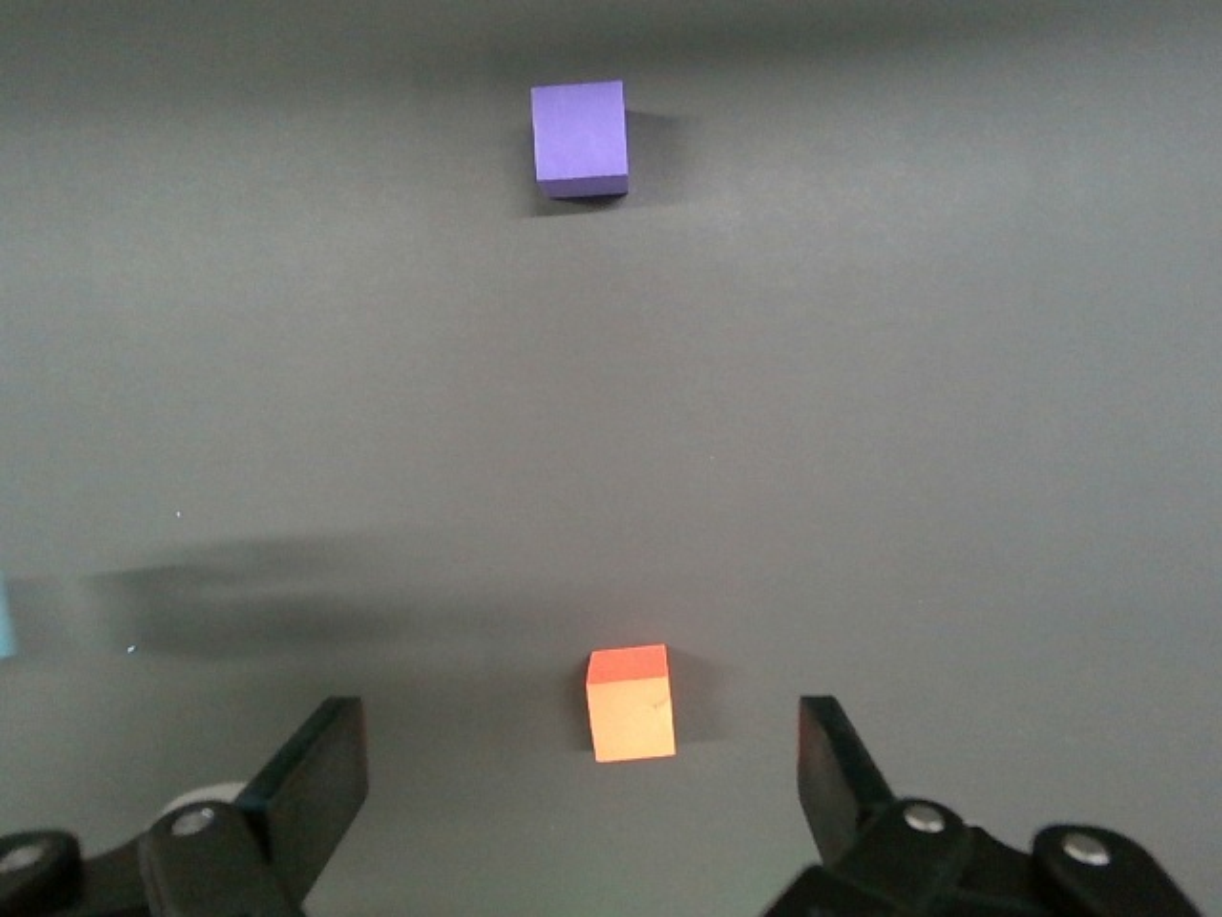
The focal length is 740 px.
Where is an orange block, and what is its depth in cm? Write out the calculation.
Location: (631, 702)
Edge pixels: (624, 649), (635, 759)
Apparent size = sqrt((635 - 624)^2 + (759 - 649)^2) = 111 px
Real size ≈ 8.2 cm
Depth = focal length * real size / apparent size = 740 * 8.2 / 111 = 54.7 cm
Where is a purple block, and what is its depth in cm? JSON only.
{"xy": [579, 138], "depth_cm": 48.8}
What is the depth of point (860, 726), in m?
0.60
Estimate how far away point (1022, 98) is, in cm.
52.4
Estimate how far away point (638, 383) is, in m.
0.56
